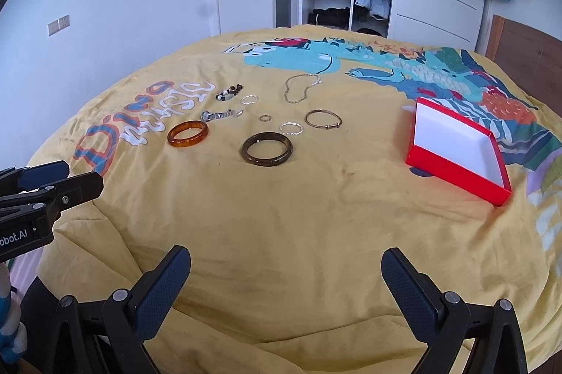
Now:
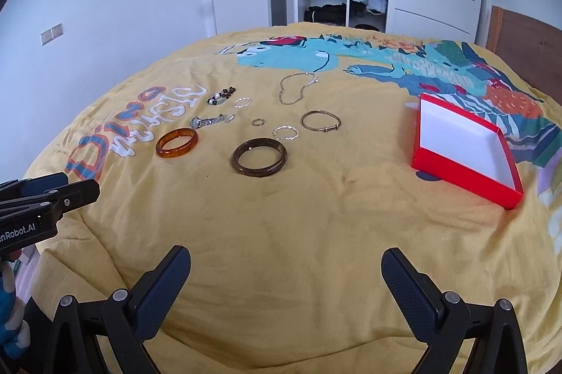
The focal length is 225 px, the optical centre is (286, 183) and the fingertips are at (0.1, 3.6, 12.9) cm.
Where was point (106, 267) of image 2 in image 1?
[117, 247]
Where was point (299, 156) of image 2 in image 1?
[303, 150]
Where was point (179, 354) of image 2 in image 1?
[192, 328]
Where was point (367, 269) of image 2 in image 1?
[362, 253]
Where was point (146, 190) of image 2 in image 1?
[159, 176]
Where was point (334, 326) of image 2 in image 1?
[333, 302]
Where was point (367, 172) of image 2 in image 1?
[365, 166]
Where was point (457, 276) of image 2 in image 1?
[445, 261]
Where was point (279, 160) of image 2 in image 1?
[285, 152]
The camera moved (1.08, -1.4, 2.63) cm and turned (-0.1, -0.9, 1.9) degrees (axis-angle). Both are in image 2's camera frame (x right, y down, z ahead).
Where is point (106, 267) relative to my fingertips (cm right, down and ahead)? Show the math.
In image 1: (117, 247)
Lens distortion: too large to triangulate
Depth ≈ 17.9 cm
Right of the camera ≈ -20.2 cm
Down from the camera ≈ 9.4 cm
Offset = (right, down, depth) - fingertips = (-20.2, 9.4, 17.9) - (0.1, 3.6, 12.9) = (-20.3, 5.8, 5.0) cm
Between the fingers? no
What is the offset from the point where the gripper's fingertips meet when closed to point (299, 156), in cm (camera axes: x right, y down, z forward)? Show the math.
In image 1: (303, 150)
Lens distortion: small
Without the rotation = (303, 150) rotated by (0.1, 0.9, -1.9) degrees = (305, 149)
Shift in y = 149 - 156 = -7 px, too small to triangulate
Depth ≈ 30.7 cm
Right of the camera = (x - centre x) * depth / focal length = (299 - 286) * 30.7 / 225 = 1.8 cm
Down from the camera = (y - centre y) * depth / focal length = (156 - 183) * 30.7 / 225 = -3.7 cm
Offset = (right, down, depth) - fingertips = (1.8, -3.7, 30.7) - (0.1, 3.6, 12.9) = (1.7, -7.3, 17.8) cm
Between the fingers? no
